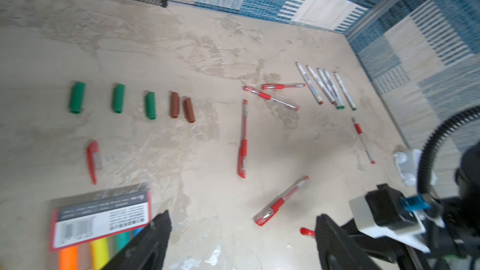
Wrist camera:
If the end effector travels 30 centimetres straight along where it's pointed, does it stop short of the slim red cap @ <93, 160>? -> No
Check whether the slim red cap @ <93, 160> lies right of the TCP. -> No
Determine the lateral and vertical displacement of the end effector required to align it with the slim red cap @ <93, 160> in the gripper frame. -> 19.5 centimetres left, then 6.2 centimetres down
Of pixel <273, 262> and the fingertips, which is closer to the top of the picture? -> The fingertips
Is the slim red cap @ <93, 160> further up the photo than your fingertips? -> Yes
